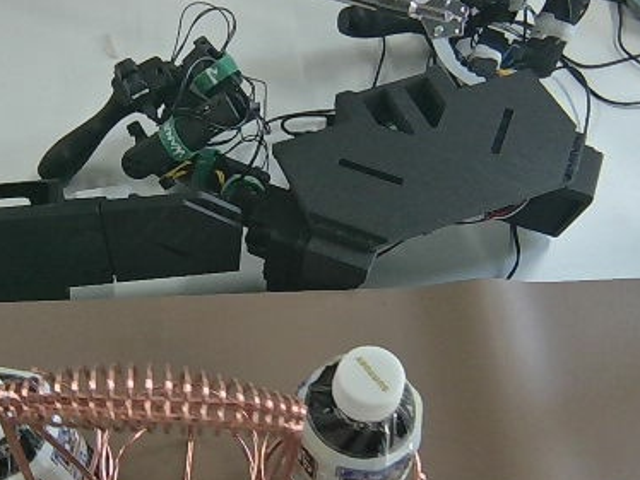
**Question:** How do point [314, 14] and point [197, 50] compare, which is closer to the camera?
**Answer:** Point [197, 50]

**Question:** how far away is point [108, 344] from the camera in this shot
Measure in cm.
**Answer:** 56.2 centimeters

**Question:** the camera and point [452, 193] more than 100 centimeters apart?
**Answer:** No

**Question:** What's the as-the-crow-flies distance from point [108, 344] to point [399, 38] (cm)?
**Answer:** 49.3 centimeters

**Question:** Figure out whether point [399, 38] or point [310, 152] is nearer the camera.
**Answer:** Point [310, 152]

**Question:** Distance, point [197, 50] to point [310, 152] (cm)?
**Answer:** 15.7 centimeters

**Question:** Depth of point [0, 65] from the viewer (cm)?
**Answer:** 78.9 centimeters

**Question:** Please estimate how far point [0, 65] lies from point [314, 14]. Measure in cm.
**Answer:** 33.6 centimeters

